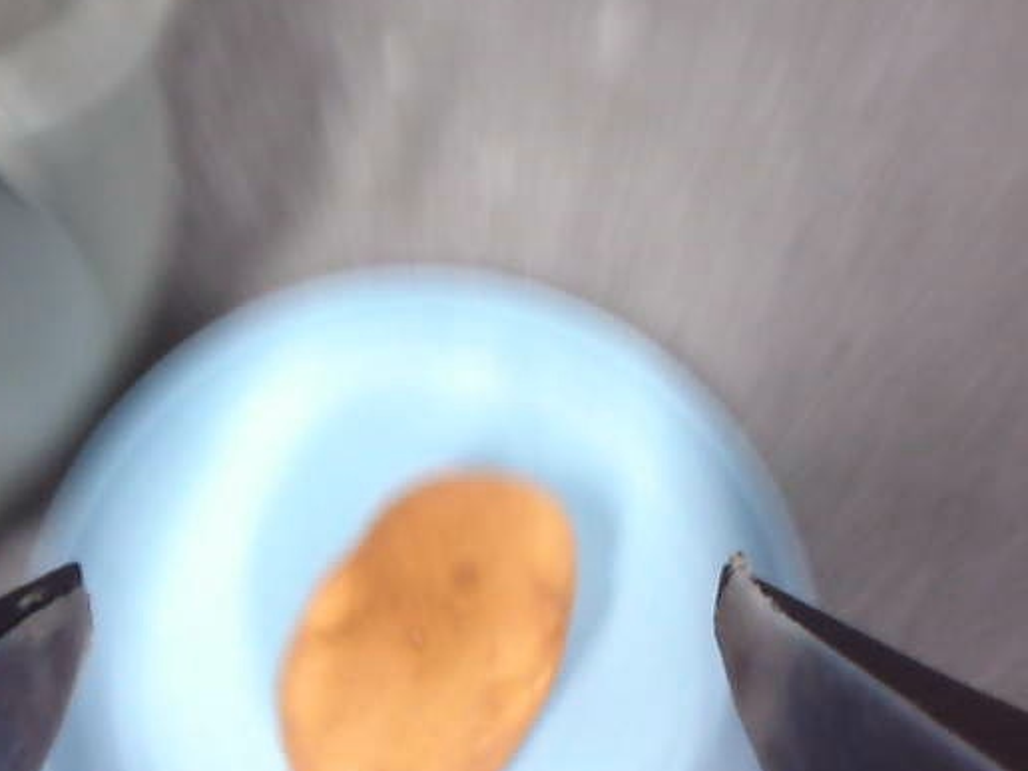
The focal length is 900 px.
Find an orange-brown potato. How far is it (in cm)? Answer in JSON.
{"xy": [427, 646], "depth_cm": 19.4}
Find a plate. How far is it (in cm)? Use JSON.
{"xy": [252, 459], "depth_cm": 26.6}
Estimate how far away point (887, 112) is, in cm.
29.8
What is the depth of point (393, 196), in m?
0.303
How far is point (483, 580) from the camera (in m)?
0.199
